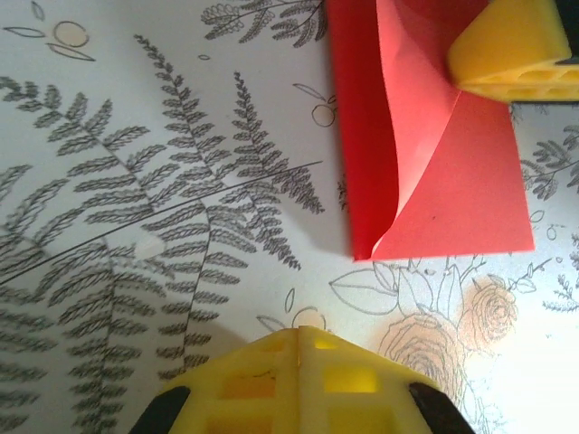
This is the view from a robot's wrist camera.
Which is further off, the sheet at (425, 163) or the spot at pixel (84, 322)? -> sheet at (425, 163)
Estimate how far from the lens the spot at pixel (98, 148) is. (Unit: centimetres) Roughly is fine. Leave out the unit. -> 9
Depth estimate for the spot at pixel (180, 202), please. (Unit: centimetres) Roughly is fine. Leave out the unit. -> 9
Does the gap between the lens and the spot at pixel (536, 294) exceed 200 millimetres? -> no
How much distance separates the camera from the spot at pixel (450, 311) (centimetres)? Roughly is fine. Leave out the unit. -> 12
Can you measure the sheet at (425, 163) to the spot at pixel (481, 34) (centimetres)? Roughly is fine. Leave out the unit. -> 5
